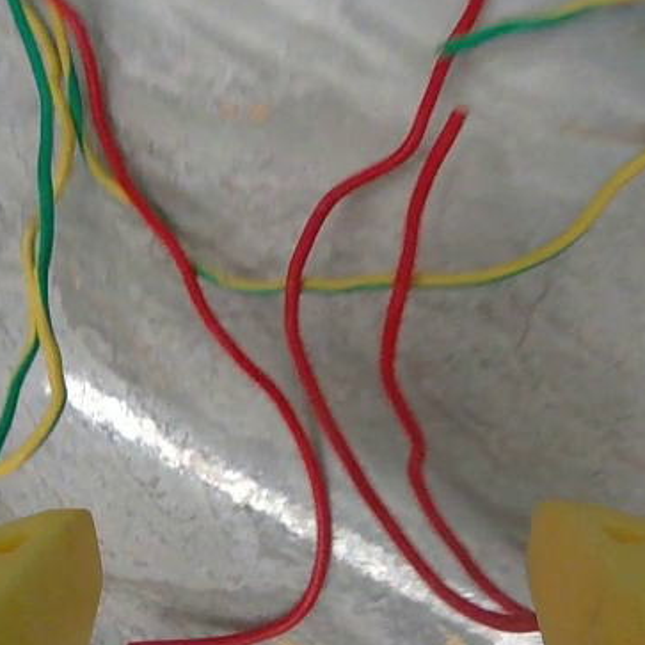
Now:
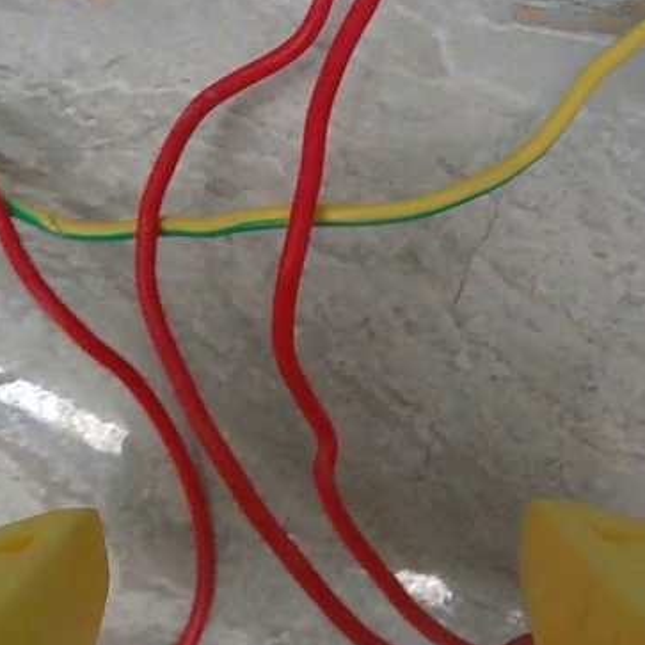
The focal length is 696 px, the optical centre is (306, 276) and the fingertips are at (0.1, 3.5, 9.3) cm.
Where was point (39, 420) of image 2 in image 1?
[203, 423]
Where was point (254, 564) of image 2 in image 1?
[361, 541]
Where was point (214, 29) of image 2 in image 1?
[340, 141]
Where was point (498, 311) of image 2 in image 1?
[553, 353]
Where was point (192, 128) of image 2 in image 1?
[325, 214]
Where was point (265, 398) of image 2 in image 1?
[372, 414]
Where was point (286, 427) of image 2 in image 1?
[388, 436]
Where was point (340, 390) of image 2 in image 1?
[429, 409]
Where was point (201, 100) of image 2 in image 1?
[331, 194]
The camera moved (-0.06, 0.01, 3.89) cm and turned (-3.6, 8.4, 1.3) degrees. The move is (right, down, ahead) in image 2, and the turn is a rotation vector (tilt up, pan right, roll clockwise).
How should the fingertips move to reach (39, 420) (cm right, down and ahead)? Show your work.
In image 1: (203, 423)
Lens distortion: small
Without the rotation = (203, 423) rotated by (3.6, -8.4, -1.3) degrees = (100, 385)
Disparity in x = 100 - 39 = 61 px
Pixels from centre = 100 - 306 = -206 px
Depth = (focal length * move right - pixels from centre * move ahead) / disparity = (696 * (-0.06) - (-206) * 3.89) / 61 = (-41.76 - (-801.34)) / 61 = 759.58 / 61 = 12.5 cm
Right of the camera = (x - centre x) * depth / focal length = (39 - 306) * 12.5 / 696 = -4.8 cm
Down from the camera = (y - centre y) * depth / focal length = (420 - 276) * 12.5 / 696 = 2.6 cm
Offset = (right, down, depth) - fingertips = (-4.8, 2.6, 12.5) - (0.1, 3.5, 9.3) = (-4.9, -0.9, 3.2) cm
Would the fingertips close on that exact spot? no
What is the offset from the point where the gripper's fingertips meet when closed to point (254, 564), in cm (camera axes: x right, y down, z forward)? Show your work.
In image 1: (361, 541)
Lens distortion: small
Without the rotation = (361, 541) rotated by (3.6, -8.4, -1.3) degrees = (264, 492)
Disparity in y = 492 - 564 = -72 px
Pixels from centre = 492 - 276 = 216 px
Depth = (focal length * move down - pixels from centre * move ahead) / disparity = (696 * 0.01 - 216 * 3.89) / (-72) = (6.96 - 840.24) / (-72) = -833.28 / (-72) = 11.6 cm
Right of the camera = (x - centre x) * depth / focal length = (254 - 306) * 11.6 / 696 = -0.9 cm
Down from the camera = (y - centre y) * depth / focal length = (564 - 276) * 11.6 / 696 = 4.8 cm
Offset = (right, down, depth) - fingertips = (-0.9, 4.8, 11.6) - (0.1, 3.5, 9.3) = (-1.0, 1.3, 2.3) cm
Would the fingertips close on that exact spot? no
